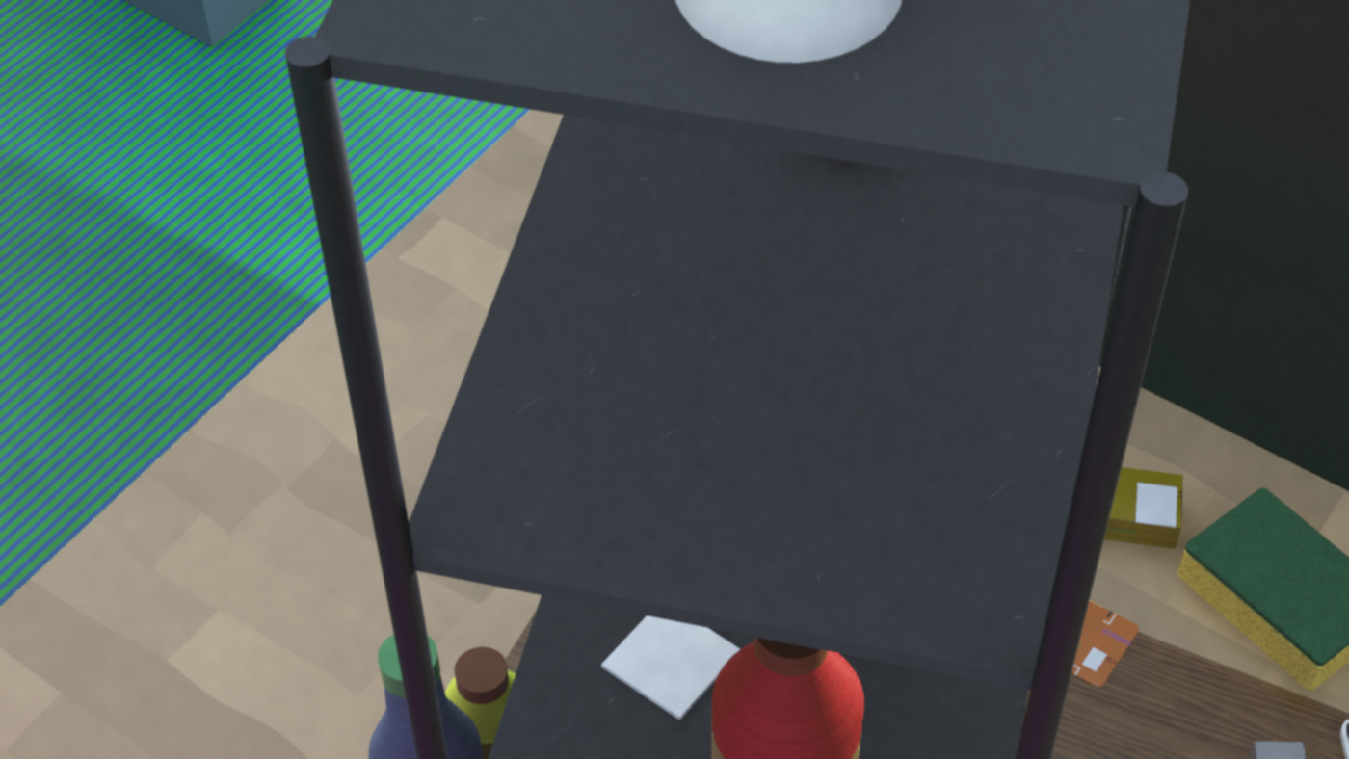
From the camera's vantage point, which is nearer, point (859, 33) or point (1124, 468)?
point (859, 33)

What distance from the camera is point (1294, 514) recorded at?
143.3cm

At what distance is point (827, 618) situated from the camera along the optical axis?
82.3 centimetres

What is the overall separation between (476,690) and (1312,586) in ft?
1.707

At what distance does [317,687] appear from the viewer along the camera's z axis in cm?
139.9

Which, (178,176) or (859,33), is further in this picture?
(178,176)

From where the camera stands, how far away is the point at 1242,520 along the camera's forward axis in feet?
4.694

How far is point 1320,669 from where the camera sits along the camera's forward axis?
137.2 cm

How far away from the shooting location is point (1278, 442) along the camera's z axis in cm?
171.0

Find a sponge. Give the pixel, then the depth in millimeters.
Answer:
(1276, 585), 1400 millimeters

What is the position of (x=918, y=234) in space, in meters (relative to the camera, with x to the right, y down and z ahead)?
(0.101, -0.060, 0.942)

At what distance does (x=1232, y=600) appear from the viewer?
1.407 m

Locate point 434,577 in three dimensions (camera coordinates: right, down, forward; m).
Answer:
(-0.153, 0.126, 1.449)

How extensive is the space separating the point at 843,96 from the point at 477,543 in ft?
0.916

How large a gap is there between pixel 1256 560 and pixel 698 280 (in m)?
0.618

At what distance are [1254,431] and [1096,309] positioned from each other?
0.850 m

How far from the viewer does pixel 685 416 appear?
2.894 feet

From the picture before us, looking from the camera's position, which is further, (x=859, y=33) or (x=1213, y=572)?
(x=1213, y=572)
